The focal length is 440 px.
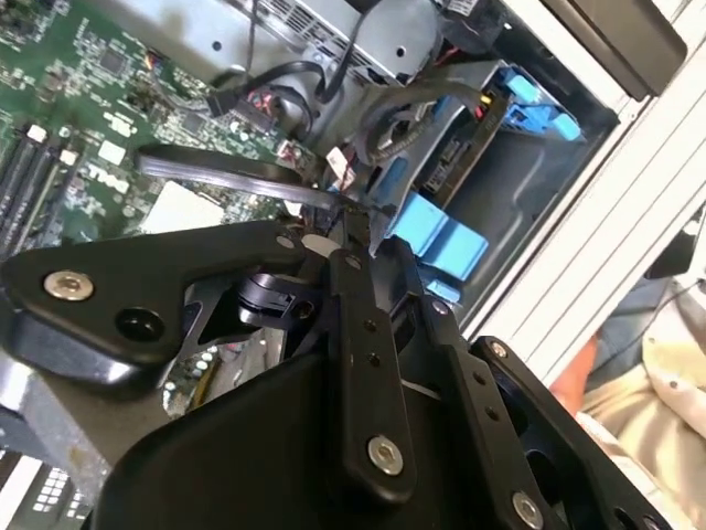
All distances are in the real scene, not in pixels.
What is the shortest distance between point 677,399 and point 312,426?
839mm

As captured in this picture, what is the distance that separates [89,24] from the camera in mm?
268

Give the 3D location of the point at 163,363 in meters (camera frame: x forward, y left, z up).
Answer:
(0.065, 0.028, -0.015)

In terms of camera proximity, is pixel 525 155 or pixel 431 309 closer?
pixel 431 309

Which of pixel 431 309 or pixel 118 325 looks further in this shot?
pixel 431 309

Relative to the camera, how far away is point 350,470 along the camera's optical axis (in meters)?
0.059

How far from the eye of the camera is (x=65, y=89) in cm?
27.7

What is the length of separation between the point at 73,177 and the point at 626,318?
2.802 feet

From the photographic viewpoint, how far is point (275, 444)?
66mm

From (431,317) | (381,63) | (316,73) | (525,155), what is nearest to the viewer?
(431,317)

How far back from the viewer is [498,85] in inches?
8.25

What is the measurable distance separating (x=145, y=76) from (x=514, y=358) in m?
0.288

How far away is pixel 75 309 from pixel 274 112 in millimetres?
271

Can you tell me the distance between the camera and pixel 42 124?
279mm

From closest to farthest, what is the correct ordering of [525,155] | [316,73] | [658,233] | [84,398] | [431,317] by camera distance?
[84,398] < [431,317] < [525,155] < [316,73] < [658,233]

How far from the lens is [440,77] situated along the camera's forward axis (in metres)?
0.247

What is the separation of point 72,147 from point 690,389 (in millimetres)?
870

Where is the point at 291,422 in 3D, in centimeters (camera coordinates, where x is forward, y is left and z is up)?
(7.1, 1.0, -2.6)

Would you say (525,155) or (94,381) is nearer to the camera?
(94,381)

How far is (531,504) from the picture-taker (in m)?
0.066

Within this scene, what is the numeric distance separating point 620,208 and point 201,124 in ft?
1.323

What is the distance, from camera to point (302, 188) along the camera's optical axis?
0.151m

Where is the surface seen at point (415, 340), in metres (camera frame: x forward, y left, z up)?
(0.110, -0.016, -0.019)
